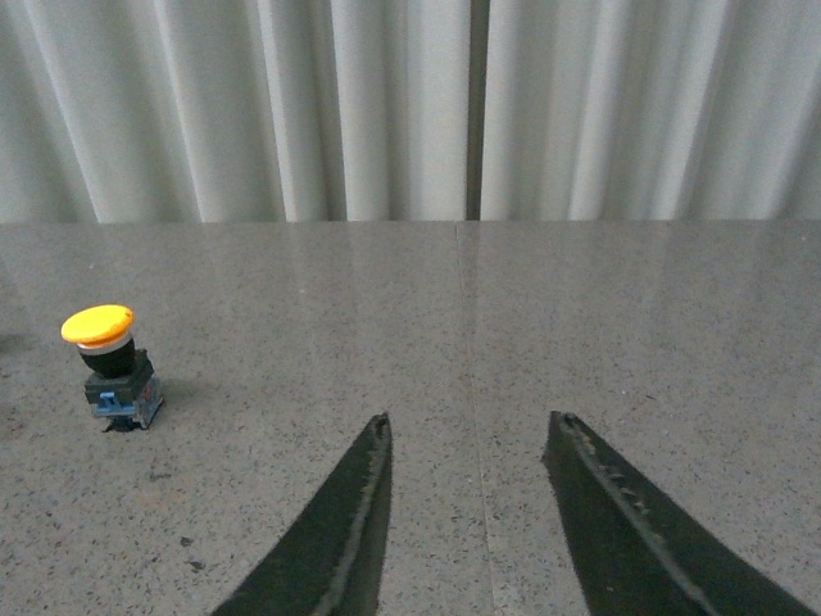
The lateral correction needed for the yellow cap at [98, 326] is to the left.
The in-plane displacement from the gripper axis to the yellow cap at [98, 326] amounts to 19 centimeters to the left and 9 centimeters down.
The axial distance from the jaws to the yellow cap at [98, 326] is 18 centimeters.
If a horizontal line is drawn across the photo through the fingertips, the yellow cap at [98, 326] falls above it.
